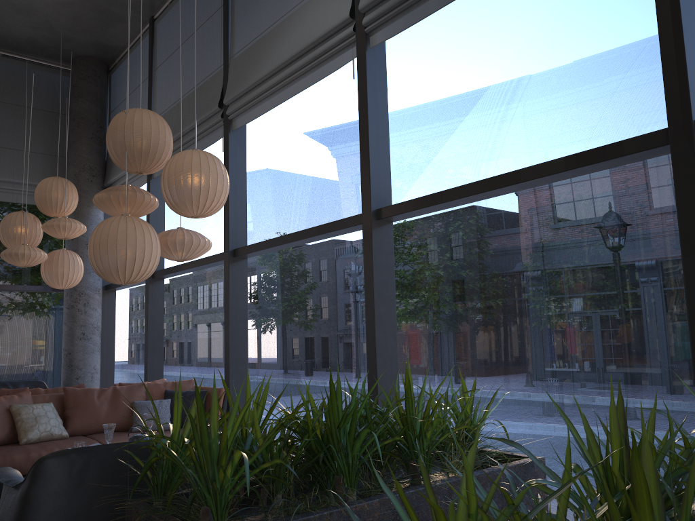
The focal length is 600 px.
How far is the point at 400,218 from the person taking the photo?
4.12m

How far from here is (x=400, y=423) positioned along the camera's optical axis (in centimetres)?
278

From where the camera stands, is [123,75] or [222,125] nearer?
[222,125]

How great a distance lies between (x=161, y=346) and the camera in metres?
7.31

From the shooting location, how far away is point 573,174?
10.2 feet

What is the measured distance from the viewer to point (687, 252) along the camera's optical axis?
2.52 meters

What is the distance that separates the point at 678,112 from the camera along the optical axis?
258cm

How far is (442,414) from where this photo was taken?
10.3ft

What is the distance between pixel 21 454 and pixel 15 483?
2.23 metres

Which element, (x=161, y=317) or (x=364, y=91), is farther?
(x=161, y=317)

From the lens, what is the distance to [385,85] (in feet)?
14.3

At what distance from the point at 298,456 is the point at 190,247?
2.45 metres

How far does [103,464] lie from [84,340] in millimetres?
6327

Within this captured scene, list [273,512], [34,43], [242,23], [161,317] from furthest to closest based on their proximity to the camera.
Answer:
[34,43], [161,317], [242,23], [273,512]

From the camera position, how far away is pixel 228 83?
5913mm

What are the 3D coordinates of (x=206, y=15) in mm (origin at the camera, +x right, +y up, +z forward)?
(-1521, 2643, 6500)

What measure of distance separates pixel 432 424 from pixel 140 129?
2.90 meters

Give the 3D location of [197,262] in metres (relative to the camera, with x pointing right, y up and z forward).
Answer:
(-1.58, -0.03, 6.36)

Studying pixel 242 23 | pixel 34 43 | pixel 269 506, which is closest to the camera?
pixel 269 506

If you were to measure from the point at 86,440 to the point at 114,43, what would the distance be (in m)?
5.84

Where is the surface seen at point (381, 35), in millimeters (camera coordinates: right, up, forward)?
(235, 1574, 4209)

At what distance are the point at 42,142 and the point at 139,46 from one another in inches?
82.0

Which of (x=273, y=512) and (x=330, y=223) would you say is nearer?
(x=273, y=512)
